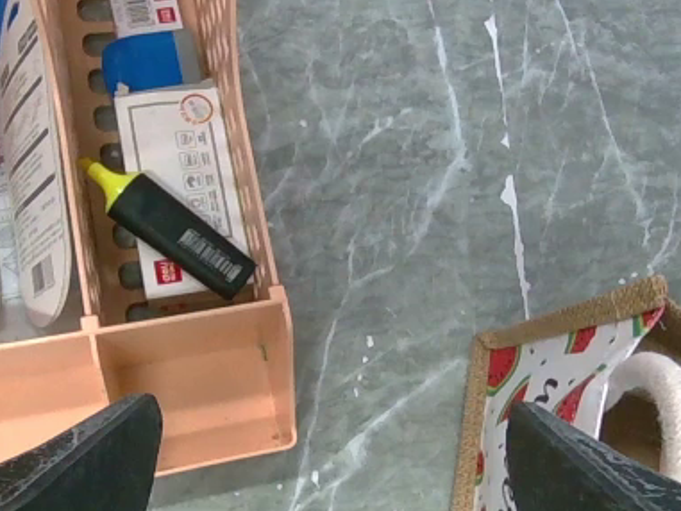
- farther from lens, point x=127, y=63 or point x=142, y=508: Point x=127, y=63.
- point x=149, y=272 camera depth: 34.8 cm.
- depth reading for point x=231, y=295: 35.0 cm.
- farther one between point x=553, y=99 and point x=236, y=136: Point x=553, y=99.
- point x=621, y=33 camera depth: 51.1 cm.
